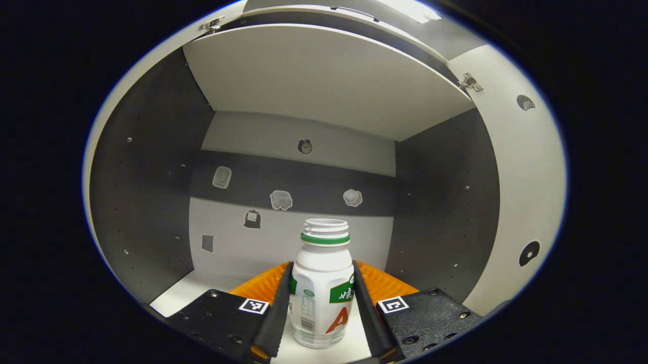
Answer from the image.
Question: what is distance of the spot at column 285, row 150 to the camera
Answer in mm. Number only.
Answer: 343

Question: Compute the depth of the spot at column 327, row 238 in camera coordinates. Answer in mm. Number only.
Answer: 109

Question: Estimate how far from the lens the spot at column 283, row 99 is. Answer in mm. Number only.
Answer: 281

